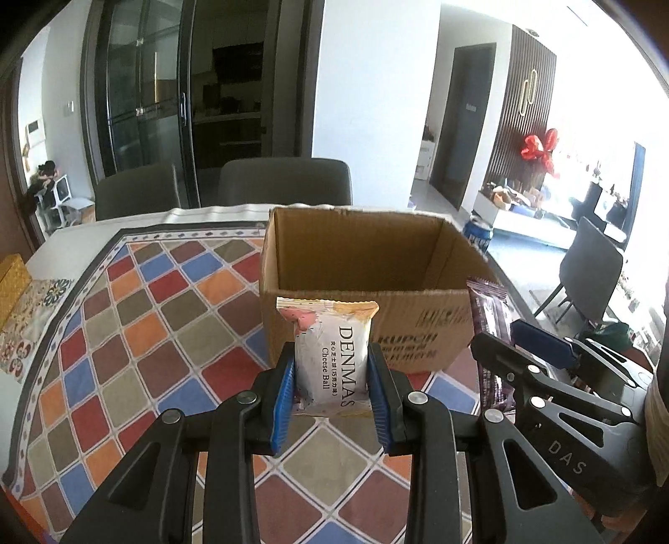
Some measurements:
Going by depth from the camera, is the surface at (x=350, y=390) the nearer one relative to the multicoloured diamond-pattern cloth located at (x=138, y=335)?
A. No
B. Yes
B
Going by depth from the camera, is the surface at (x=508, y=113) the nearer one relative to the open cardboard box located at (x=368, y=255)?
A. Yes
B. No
B
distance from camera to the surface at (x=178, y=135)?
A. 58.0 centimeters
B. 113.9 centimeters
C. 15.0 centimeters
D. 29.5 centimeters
B
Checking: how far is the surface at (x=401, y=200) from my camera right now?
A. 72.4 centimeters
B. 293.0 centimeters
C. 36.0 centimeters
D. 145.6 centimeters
D
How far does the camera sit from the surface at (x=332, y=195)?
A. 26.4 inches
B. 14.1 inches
A
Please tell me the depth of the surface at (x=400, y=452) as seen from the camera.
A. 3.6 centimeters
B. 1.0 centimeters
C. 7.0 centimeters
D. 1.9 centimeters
C
